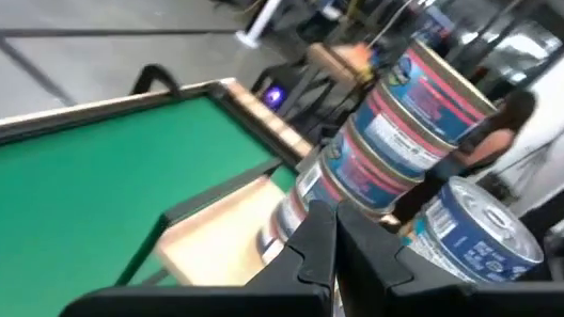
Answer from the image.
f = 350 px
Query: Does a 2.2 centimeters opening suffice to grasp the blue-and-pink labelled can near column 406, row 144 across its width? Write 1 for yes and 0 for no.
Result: 0
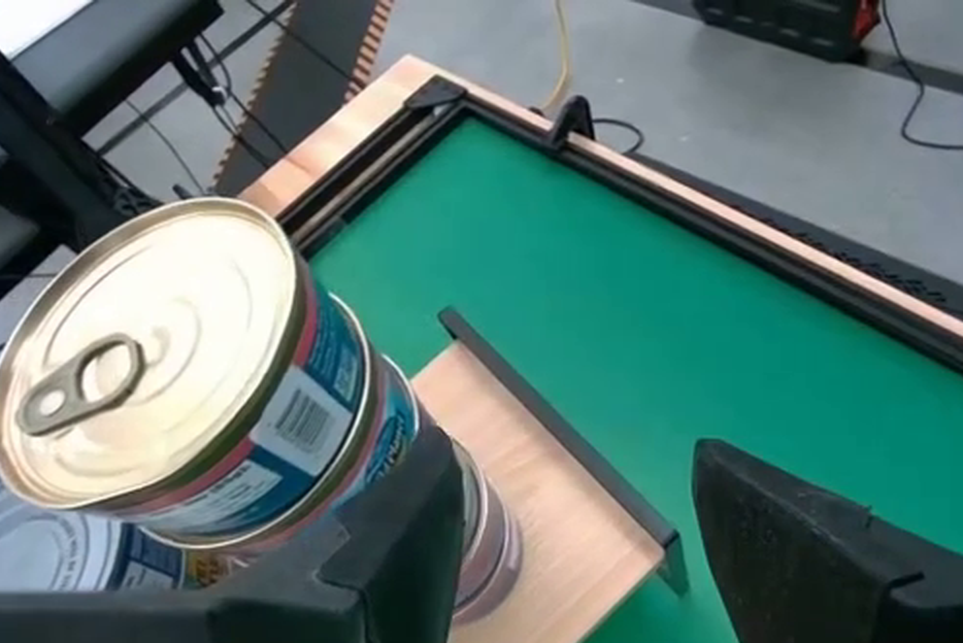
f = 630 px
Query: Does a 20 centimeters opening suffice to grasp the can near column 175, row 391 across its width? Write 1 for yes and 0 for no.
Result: 1
